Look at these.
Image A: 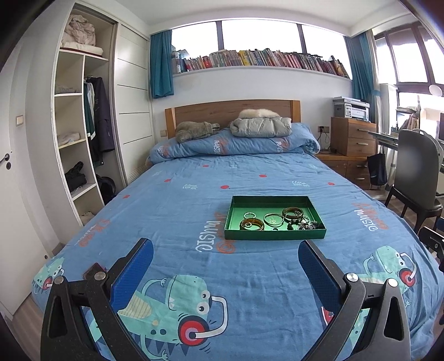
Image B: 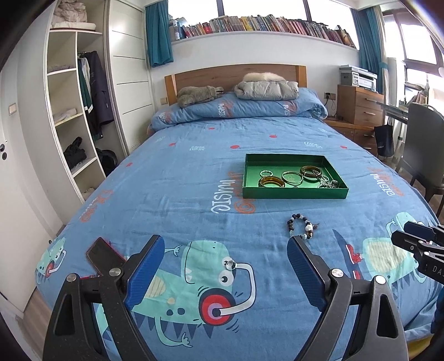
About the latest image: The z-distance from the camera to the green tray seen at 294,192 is 0.410 m.
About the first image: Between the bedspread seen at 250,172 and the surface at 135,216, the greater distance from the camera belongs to the bedspread seen at 250,172.
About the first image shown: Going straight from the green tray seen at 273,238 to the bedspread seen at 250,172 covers 0.622 m.
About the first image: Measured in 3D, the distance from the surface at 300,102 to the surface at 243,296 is 2.030 m.
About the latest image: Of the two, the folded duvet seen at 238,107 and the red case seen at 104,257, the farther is the folded duvet.
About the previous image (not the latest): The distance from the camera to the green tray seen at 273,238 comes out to 0.452 m.
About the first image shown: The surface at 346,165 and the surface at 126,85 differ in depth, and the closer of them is the surface at 126,85.
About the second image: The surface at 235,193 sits 0.464 m from the camera.
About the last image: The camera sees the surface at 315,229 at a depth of 0.329 m.
